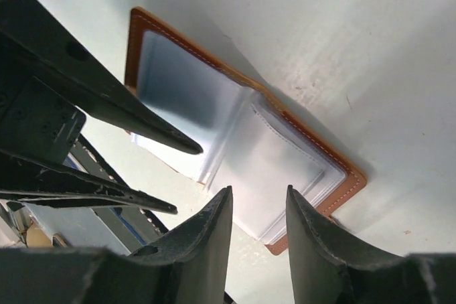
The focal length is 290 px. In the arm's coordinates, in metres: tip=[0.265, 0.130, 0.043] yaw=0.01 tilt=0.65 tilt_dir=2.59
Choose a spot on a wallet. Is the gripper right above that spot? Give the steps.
Wallet: at (266, 153)
Spot straight below the gripper: (286, 166)
Error right in the picture ≈ -0.013 m
Error up in the picture ≈ 0.005 m
Picture right, in the arm's axes = (cos(yaw), sin(yaw)) = (cos(0.01), sin(0.01)) = (1.000, 0.010)
Picture up, in the arm's axes = (-sin(yaw), cos(yaw)) = (-0.010, 1.000)
Move = error right × picture right + error up × picture up = -0.013 × (1.000, 0.010) + 0.005 × (-0.010, 1.000) = (-0.013, 0.005) m
New position = tip + move = (0.265, 0.130) + (-0.013, 0.005) = (0.252, 0.135) m
Length of the move = √((-0.013)² + 0.005²) = 0.014 m
Lined up (within 0.02 m)? 0.014 < 0.02, so yes
